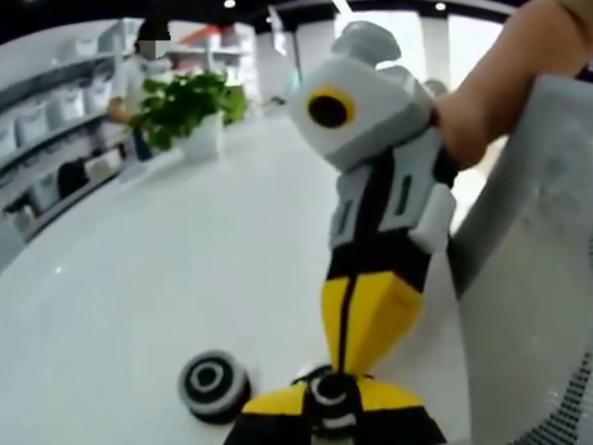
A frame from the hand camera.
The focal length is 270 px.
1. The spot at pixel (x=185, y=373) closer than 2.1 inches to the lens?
no
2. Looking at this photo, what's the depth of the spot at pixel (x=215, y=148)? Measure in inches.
roughly 30.7 inches
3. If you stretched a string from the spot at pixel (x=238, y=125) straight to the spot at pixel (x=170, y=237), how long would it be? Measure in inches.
roughly 52.4 inches
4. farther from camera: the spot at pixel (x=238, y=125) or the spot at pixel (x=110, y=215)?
the spot at pixel (x=238, y=125)
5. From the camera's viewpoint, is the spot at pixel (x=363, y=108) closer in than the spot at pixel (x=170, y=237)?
yes
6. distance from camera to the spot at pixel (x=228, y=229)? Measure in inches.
roughly 12.9 inches
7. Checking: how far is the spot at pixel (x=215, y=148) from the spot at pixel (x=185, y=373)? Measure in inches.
roughly 29.2 inches
